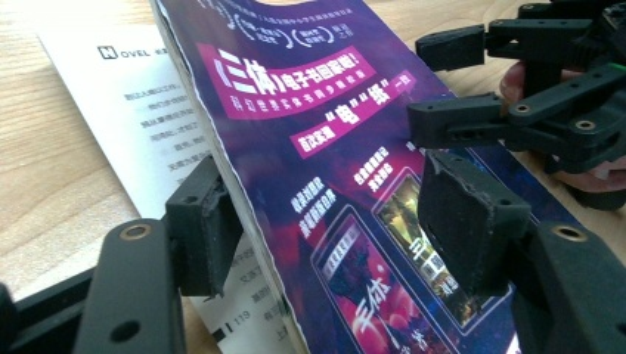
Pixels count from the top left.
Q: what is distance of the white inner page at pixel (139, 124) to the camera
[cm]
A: 12.8cm
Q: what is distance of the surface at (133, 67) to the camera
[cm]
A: 14.1cm
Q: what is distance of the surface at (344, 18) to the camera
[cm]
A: 20.2cm
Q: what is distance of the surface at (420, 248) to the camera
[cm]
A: 13.2cm
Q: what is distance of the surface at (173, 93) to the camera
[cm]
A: 14.1cm
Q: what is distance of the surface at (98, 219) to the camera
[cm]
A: 10.7cm
